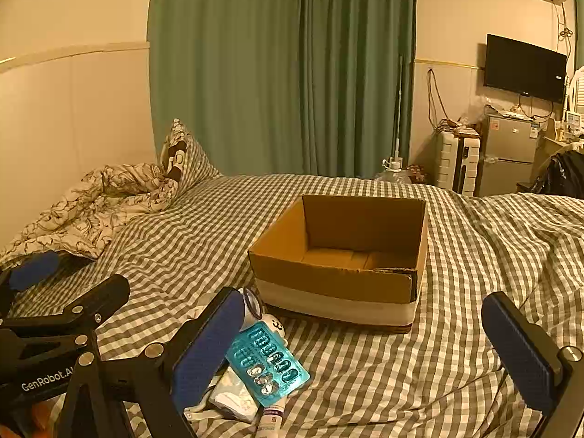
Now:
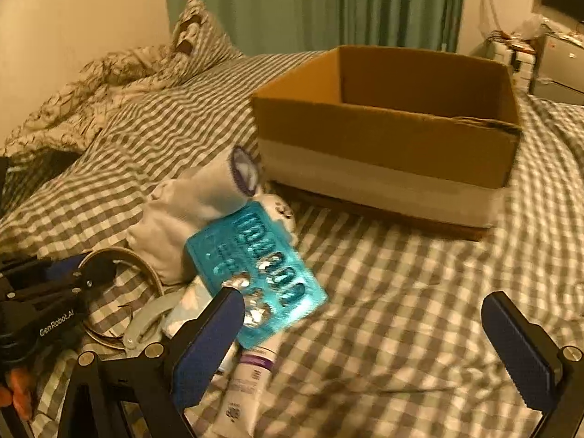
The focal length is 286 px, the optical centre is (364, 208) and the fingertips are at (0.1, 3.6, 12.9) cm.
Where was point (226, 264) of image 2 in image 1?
[247, 359]
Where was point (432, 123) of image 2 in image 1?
[361, 274]
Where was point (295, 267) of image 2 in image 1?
[290, 360]
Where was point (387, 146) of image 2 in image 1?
[337, 287]
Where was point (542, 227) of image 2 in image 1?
[457, 316]
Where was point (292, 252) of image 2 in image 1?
[287, 351]
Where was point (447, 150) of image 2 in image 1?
[373, 287]
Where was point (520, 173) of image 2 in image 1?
[442, 278]
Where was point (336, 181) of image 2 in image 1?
[309, 305]
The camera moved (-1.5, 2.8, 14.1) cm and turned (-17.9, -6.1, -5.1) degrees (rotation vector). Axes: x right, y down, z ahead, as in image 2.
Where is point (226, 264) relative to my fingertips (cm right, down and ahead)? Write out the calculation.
Match in image 1: (247, 359)
Lens distortion: too large to triangulate
Depth by eye ≈ 17.7 cm
Right of the camera ≈ -9.4 cm
Down from the camera ≈ 3.8 cm
From the fingertips = (right, down, depth) - fingertips = (-9.4, 3.8, 17.7) - (0.1, 3.6, 12.9) = (-9.5, 0.2, 4.8) cm
Between the fingers? no
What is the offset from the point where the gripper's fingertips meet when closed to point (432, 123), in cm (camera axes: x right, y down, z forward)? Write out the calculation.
Match in image 1: (361, 274)
Lens distortion: too large to triangulate
Depth by eye ≈ 16.9 cm
Right of the camera ≈ 4.2 cm
Down from the camera ≈ -5.3 cm
From the fingertips = (right, down, depth) - fingertips = (4.2, -5.3, 16.9) - (0.1, 3.6, 12.9) = (4.1, -8.9, 4.0) cm
Between the fingers? no
